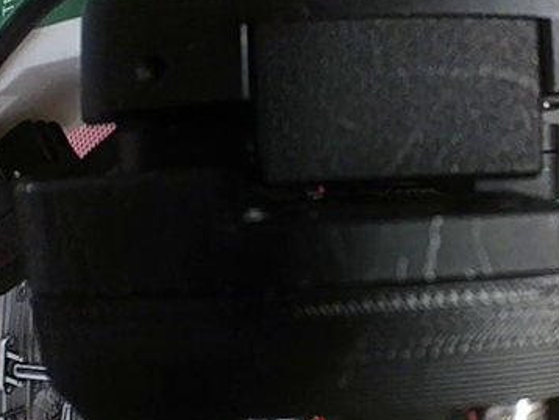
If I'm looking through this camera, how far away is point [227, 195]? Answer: Point [227, 195] appears at a camera distance of 0.041m.
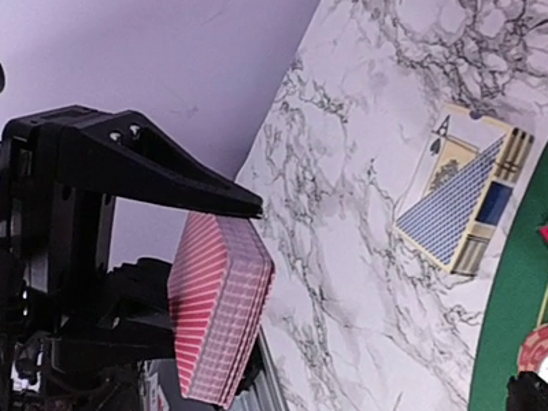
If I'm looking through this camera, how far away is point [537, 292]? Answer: Point [537, 292] appears at a camera distance of 0.214m.
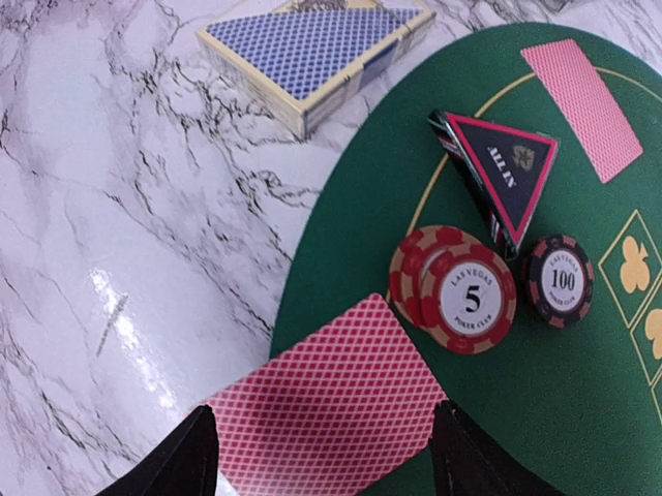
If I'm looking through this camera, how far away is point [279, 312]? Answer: Point [279, 312] appears at a camera distance of 0.126m.
